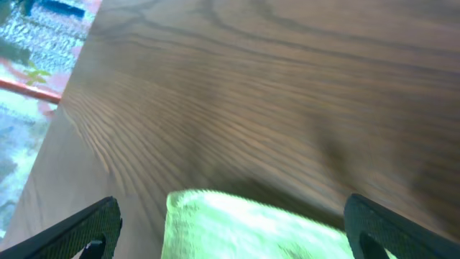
Prompt: would 2 centimetres of forward travel leave the gripper short of the lime-green cloth at pixel <223, 226>
Response: yes

Prompt: how much sideways and how much vertical for the gripper to target the lime-green cloth at pixel <223, 226>
(Unit: cm)
Response: 0.4 left, 6.2 down

